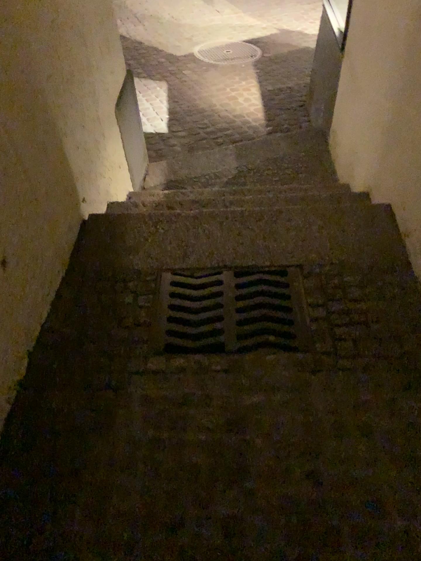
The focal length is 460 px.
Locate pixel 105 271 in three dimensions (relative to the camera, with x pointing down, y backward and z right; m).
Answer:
(-0.01, -1.75, -0.39)

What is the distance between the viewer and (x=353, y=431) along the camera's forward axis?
4.19 ft

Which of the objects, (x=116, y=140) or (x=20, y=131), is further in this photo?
(x=116, y=140)

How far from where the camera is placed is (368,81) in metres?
2.27

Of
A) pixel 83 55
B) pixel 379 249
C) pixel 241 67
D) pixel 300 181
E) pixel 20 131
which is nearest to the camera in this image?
pixel 20 131

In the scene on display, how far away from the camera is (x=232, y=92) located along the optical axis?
427cm

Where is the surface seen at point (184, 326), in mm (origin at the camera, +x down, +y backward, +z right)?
(176, -1571, -86)

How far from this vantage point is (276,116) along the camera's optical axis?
388 centimetres

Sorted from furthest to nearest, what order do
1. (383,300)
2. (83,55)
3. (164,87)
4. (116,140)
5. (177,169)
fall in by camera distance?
1. (164,87)
2. (177,169)
3. (116,140)
4. (83,55)
5. (383,300)

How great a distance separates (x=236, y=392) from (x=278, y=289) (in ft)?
1.49

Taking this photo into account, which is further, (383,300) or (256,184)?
(256,184)

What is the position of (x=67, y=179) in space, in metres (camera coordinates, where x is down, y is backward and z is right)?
(-0.36, -1.75, -0.54)

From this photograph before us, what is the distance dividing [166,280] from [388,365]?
2.64 feet

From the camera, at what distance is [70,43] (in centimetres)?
178

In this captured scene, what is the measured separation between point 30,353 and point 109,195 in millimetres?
1088

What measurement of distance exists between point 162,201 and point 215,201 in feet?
0.88

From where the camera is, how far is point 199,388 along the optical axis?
1.39m

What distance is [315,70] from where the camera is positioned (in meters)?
3.46

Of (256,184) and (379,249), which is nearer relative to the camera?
(379,249)

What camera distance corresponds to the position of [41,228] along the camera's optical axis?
4.96ft

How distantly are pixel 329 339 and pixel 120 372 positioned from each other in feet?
2.21

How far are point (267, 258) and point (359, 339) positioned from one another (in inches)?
18.4

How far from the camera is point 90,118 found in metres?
2.01
